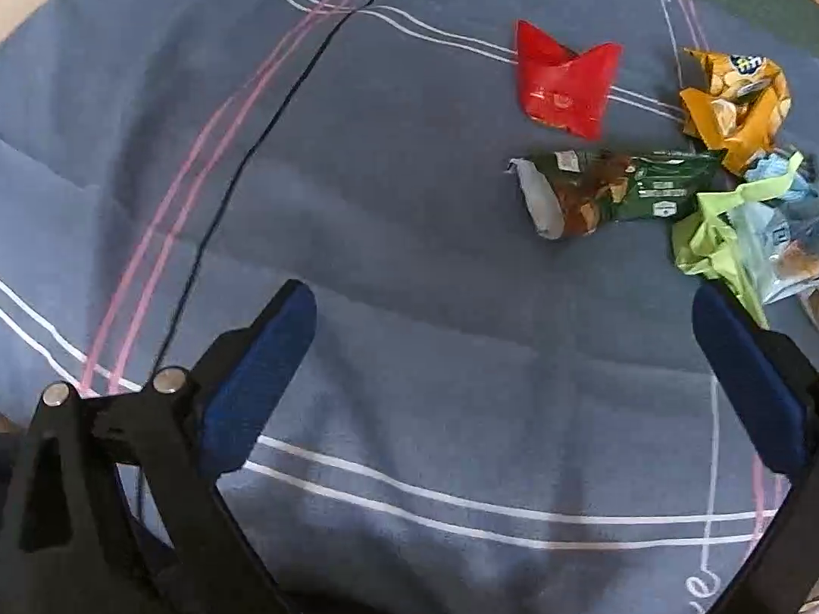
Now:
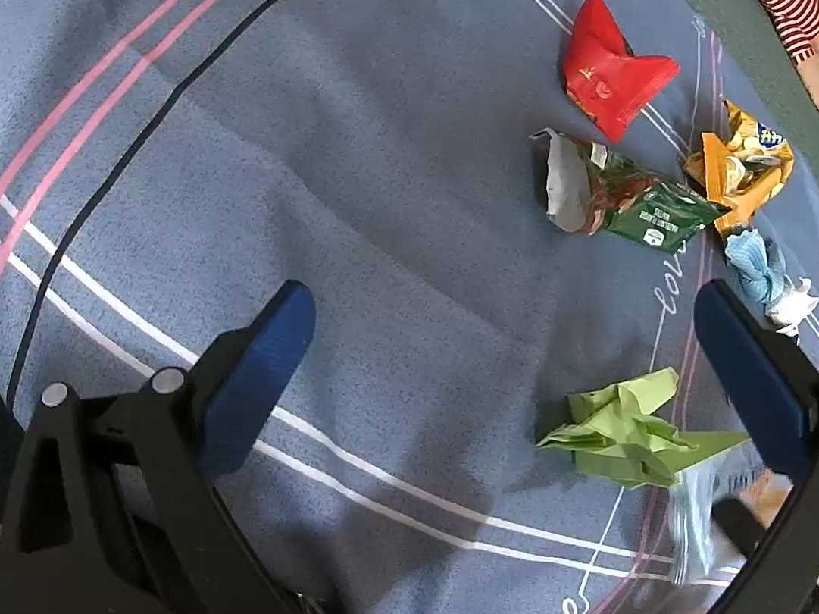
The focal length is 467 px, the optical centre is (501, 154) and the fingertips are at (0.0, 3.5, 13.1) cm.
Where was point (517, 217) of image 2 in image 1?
[514, 244]
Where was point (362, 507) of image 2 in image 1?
[437, 530]
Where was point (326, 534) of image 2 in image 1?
[408, 558]
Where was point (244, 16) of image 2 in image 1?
[232, 175]
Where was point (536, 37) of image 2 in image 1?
[486, 83]
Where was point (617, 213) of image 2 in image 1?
[613, 203]
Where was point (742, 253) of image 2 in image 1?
[769, 182]
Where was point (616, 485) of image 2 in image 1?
[706, 453]
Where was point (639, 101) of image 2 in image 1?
[600, 94]
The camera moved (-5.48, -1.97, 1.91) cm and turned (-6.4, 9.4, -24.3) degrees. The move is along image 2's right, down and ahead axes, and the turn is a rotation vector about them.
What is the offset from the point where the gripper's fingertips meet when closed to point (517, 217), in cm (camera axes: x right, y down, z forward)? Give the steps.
In image 1: (514, 244)
Lens distortion: small
Without the rotation = (514, 244) rotated by (6.4, -9.4, 24.3) degrees = (412, 174)
Parallax in x = 412 - 517 = -105 px
Pixels from centre = 412 - 501 = -89 px
Depth = (focal length * move right - pixels from centre * move ahead) / parallax = (467 * (-5.48) - (-89) * 1.91) / (-105) = (-2559.16 - (-169.99)) / (-105) = -2389.17 / (-105) = 22.8 cm
Right of the camera = (x - centre x) * depth / focal length = (517 - 501) * 22.8 / 467 = 0.8 cm
Down from the camera = (y - centre y) * depth / focal length = (217 - 154) * 22.8 / 467 = 3.1 cm
From the fingertips = (right, down, depth) - fingertips = (0.8, 3.1, 22.8) - (0.0, 3.5, 13.1) = (0.8, -0.4, 9.7) cm
Between the fingers? no
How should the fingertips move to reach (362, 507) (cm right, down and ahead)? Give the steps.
In image 1: (437, 530)
Lens distortion: too large to triangulate
Depth by eye: about 12.7 cm
Right of the camera: about -5.0 cm
Down from the camera: about 12.7 cm
From the fingertips = (right, down, depth) - fingertips = (-5.0, 12.7, 12.7) - (0.0, 3.5, 13.1) = (-5.0, 9.2, -0.4) cm
Between the fingers? no
